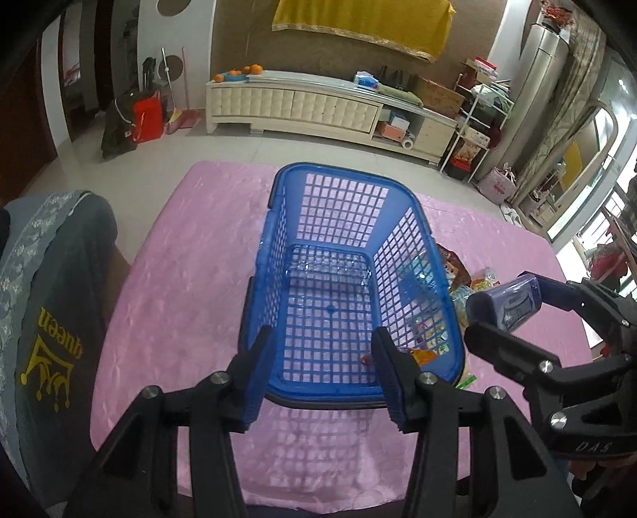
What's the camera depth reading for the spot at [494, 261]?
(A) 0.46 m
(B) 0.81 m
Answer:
(A) 0.46 m
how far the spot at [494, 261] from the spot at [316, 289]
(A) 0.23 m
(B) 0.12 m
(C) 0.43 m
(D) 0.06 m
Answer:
(C) 0.43 m
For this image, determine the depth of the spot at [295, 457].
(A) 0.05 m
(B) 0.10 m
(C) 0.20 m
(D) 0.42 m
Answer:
(C) 0.20 m
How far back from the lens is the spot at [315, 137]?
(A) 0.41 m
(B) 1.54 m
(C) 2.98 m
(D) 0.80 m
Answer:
(B) 1.54 m
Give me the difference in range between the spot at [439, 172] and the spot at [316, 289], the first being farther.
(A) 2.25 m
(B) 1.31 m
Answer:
(B) 1.31 m
